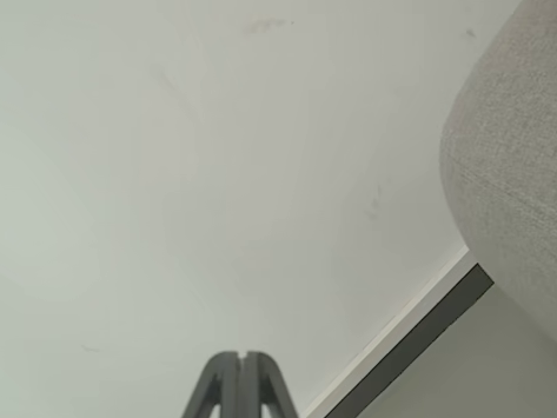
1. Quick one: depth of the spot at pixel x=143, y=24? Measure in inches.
Looks like 24.1 in.
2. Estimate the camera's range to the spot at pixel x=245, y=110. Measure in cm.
About 65.6 cm.
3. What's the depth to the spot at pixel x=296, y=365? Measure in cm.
77.0 cm.
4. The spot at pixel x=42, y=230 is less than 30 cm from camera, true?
No
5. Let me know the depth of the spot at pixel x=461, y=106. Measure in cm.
It's about 42.7 cm away.
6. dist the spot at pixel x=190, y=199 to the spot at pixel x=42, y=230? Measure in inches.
About 6.8 in, straight-line.
